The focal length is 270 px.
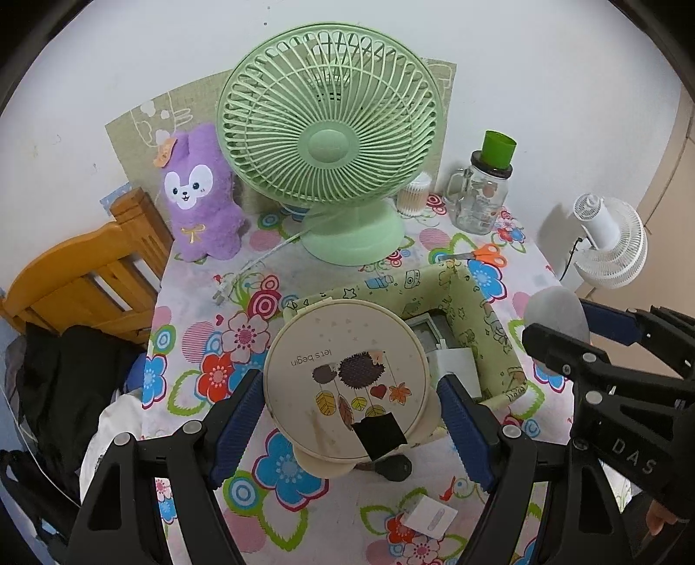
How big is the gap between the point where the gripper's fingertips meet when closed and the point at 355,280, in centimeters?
26.0

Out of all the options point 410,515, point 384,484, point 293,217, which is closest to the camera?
point 410,515

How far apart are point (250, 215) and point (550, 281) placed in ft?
1.88

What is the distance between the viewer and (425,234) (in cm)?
43.2

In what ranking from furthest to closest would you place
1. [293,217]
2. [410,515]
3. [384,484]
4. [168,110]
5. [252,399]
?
[293,217] → [168,110] → [384,484] → [410,515] → [252,399]

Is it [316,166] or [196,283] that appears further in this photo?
[196,283]

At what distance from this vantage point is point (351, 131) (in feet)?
0.61

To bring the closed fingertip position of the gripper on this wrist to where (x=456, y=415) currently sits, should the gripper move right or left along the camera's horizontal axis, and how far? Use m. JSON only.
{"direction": "right", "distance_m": 0.041}

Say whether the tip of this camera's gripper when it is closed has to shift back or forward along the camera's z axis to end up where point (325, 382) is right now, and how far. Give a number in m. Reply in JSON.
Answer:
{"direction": "back", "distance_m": 0.021}

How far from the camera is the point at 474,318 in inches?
10.23

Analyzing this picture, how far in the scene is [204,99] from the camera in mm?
266

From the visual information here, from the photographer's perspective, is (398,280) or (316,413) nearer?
(316,413)

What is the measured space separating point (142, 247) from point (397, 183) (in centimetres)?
47.6

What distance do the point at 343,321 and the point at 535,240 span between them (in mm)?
886

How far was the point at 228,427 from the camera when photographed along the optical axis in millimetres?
74

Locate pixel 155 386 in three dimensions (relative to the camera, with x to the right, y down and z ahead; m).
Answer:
(-0.274, 0.116, 0.289)

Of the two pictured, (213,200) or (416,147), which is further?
(213,200)

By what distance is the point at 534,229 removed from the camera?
67.1 cm

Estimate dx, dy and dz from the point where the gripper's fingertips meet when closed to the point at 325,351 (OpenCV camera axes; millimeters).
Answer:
(-10, -14, -17)

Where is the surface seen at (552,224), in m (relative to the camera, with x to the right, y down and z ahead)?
(0.660, -0.259, 0.660)

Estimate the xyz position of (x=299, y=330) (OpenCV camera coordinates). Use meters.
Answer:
(-0.023, 0.012, 0.117)

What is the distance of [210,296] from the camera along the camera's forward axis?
37.0cm

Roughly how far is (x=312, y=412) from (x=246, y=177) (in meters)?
0.25

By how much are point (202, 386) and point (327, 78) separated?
358mm

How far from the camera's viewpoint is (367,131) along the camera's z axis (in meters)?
0.19

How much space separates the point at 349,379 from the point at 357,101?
0.20 m

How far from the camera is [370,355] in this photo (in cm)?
11.3
